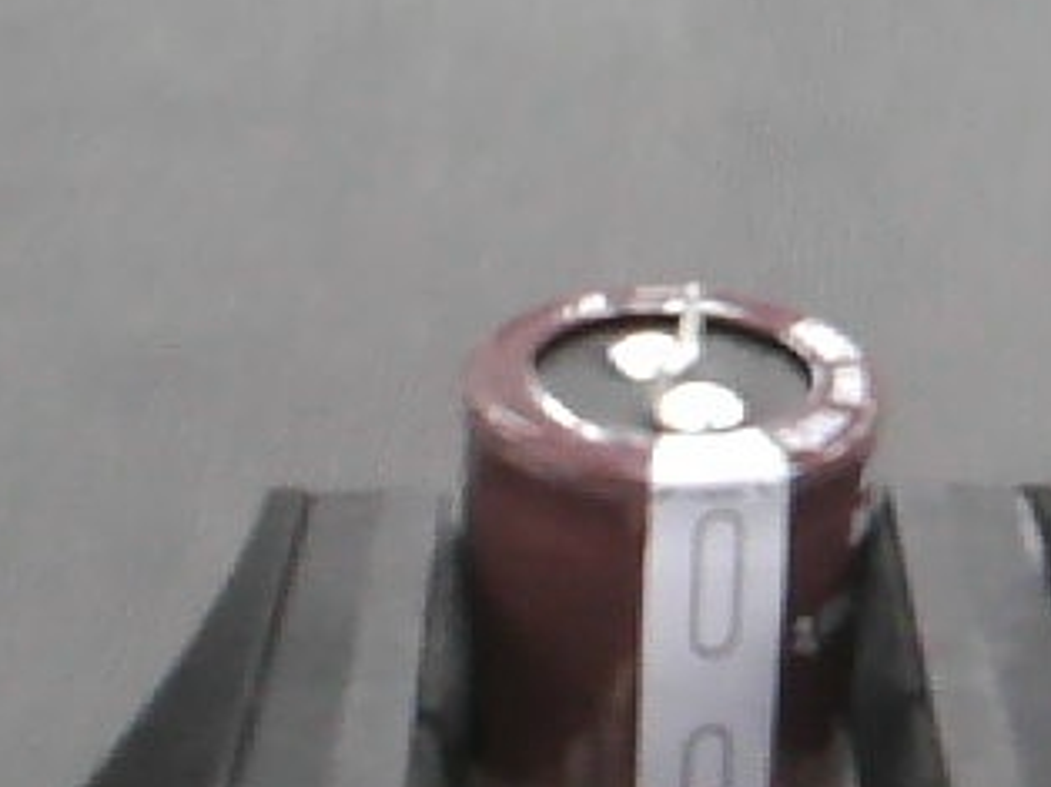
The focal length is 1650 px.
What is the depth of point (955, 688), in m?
0.096
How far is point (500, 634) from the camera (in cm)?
11.3
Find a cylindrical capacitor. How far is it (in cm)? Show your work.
Pixel: (667, 433)
Endpoints: (476, 639), (848, 639)
Span in the image = 848 - 476 = 372 px
Physical span ≈ 2.5 cm
Depth = focal length * physical span / span in the image = 1650 * 2.5 / 372 = 11.1 cm
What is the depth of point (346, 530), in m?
0.112
